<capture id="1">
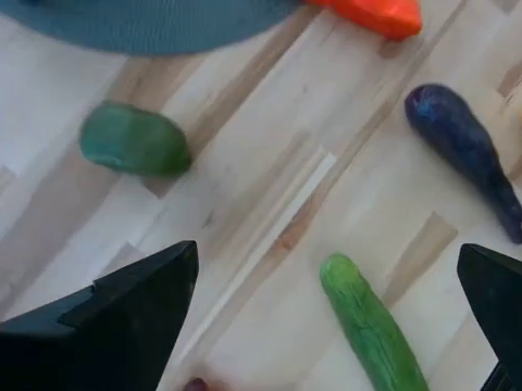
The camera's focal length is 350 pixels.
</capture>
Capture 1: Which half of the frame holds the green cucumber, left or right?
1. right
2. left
1
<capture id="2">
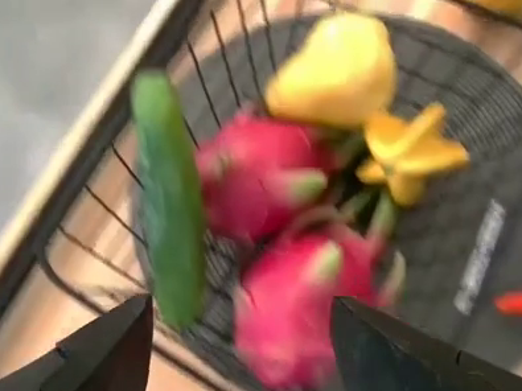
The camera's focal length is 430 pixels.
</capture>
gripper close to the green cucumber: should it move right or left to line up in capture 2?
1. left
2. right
1
